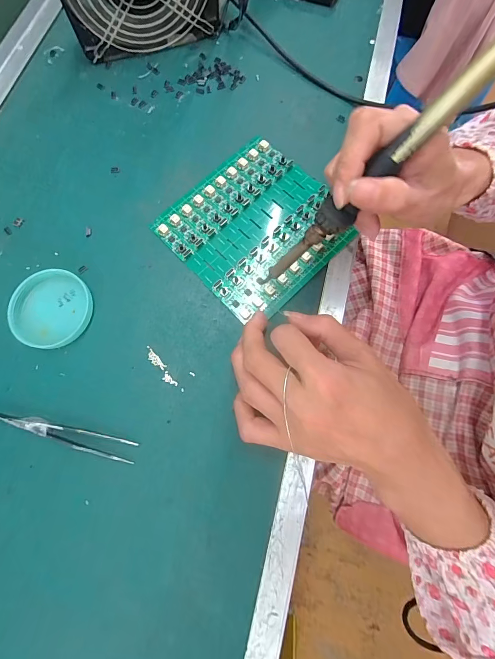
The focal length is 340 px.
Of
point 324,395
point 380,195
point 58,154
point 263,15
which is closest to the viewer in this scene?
point 380,195

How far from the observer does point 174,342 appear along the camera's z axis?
27.7 centimetres

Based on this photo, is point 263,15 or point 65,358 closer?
point 65,358

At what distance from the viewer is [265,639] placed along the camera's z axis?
0.25 meters

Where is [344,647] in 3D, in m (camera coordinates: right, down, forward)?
(0.206, 0.706, 0.962)

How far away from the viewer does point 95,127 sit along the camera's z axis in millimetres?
308

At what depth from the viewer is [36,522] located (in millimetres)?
254

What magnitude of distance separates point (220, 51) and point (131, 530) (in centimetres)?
45.0

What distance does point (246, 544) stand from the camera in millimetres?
258

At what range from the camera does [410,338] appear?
403 millimetres

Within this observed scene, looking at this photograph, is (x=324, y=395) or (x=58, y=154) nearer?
(x=324, y=395)

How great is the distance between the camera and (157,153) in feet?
1.01

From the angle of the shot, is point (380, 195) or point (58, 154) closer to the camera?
point (380, 195)

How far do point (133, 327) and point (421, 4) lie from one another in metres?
0.92

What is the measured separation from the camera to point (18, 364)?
0.27 meters

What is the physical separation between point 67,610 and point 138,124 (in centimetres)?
39.8

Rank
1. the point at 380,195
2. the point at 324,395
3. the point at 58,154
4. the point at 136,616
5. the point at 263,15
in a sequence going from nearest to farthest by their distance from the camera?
the point at 380,195
the point at 324,395
the point at 136,616
the point at 58,154
the point at 263,15

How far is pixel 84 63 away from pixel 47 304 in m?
0.28

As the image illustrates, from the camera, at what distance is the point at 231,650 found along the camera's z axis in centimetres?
24.9

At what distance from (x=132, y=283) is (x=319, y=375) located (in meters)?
0.17

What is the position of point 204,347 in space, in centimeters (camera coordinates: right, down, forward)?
(-3.8, 0.8, 27.7)

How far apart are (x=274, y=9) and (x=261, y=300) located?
0.35 meters

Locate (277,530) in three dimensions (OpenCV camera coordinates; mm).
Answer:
(16, 127, 259)
